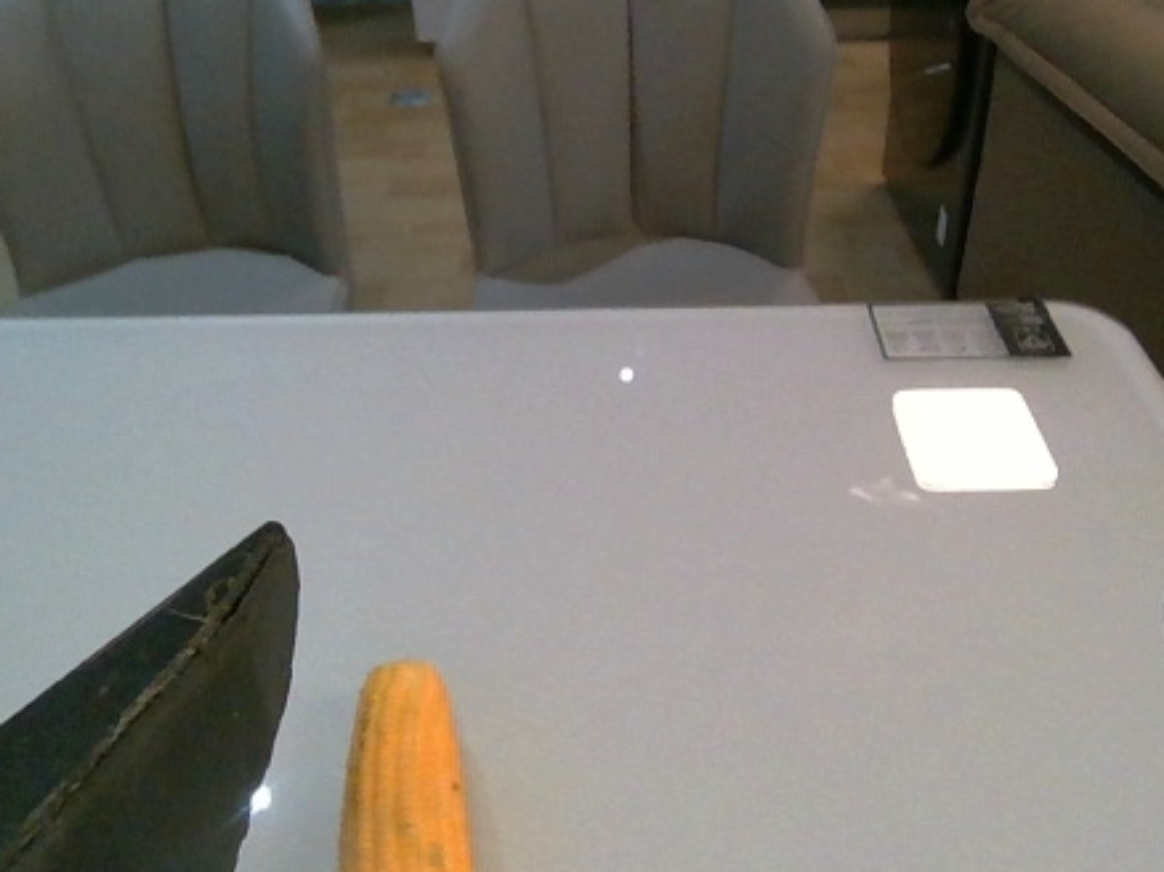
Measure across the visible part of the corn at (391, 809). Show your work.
True span ≈ 4.5 cm
Edge pixels: (344, 809), (463, 809)
Span in the image = 463 - 344 = 119 px
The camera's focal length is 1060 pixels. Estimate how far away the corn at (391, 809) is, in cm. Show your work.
Depth = focal length * true span / span in the image = 1060 * 4.5 / 119 = 40.1 cm
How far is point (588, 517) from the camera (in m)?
0.632
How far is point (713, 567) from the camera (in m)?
0.595
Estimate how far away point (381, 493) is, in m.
0.651
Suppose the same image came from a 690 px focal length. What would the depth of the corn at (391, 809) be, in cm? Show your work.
Depth = focal length * true span / span in the image = 690 * 4.5 / 119 = 26.1 cm
